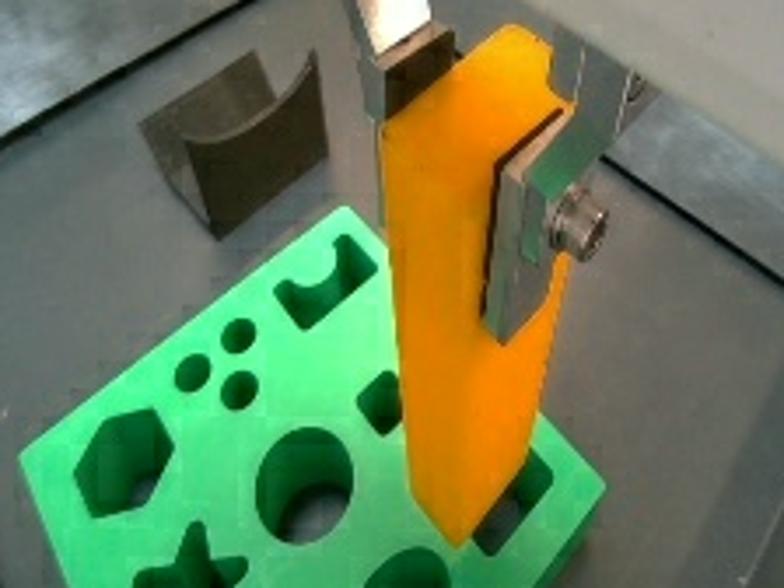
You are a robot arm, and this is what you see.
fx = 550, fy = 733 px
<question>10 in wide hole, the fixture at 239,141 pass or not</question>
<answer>Yes.</answer>
